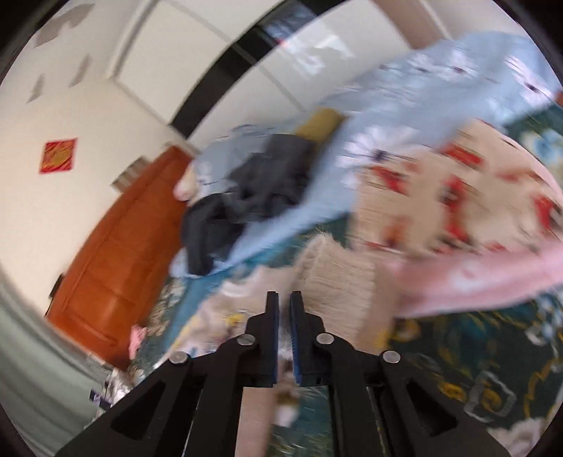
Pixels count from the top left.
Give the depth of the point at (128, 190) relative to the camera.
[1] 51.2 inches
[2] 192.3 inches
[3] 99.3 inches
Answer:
[1]
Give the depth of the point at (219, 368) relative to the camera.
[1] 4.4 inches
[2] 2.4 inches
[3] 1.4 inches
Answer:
[2]
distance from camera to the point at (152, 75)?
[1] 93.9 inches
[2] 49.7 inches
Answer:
[2]
